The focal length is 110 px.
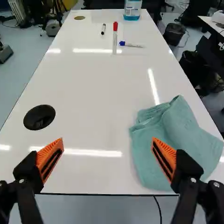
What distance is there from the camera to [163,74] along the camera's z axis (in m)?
0.450

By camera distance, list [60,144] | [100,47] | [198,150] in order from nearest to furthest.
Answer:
1. [60,144]
2. [198,150]
3. [100,47]

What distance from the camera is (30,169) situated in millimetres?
100

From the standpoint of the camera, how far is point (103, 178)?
0.233 m

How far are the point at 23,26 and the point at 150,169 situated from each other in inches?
155.96

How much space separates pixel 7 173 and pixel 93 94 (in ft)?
0.978

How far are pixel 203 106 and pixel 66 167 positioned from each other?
434mm

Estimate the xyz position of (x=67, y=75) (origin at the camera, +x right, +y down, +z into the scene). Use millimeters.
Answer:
(-175, -142, 429)

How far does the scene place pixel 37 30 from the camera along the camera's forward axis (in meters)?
2.491

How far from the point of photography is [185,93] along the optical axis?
0.391 m

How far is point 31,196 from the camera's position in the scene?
0.281 ft

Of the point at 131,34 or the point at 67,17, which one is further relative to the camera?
the point at 67,17

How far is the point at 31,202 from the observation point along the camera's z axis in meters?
0.081

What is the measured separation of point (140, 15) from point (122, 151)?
1002 mm

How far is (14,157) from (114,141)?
24.5cm

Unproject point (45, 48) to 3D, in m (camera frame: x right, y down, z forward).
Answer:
(-1.232, -1.171, 2.012)

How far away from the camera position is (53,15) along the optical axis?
2.402 metres

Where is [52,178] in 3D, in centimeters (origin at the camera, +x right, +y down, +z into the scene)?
(-12.8, 14.5, 22.7)

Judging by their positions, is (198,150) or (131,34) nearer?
(198,150)

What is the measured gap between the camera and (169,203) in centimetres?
80.3

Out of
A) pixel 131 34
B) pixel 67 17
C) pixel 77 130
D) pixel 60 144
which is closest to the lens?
pixel 60 144

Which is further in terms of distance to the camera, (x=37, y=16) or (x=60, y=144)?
(x=37, y=16)

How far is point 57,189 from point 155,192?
7.85 inches
